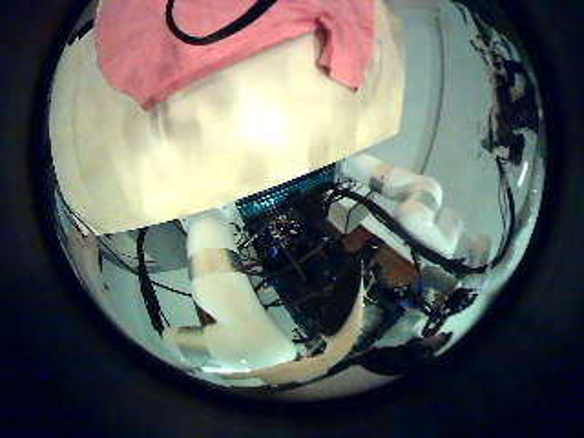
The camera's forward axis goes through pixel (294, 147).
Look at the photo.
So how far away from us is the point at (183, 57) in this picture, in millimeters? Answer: 123 mm.
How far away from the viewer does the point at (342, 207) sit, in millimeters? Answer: 1096 mm.
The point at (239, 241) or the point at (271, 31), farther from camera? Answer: The point at (239, 241).
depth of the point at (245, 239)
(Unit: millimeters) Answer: 360 mm.
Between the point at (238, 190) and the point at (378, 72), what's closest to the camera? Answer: The point at (238, 190).
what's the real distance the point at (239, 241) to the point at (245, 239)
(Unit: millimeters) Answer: 27 mm.
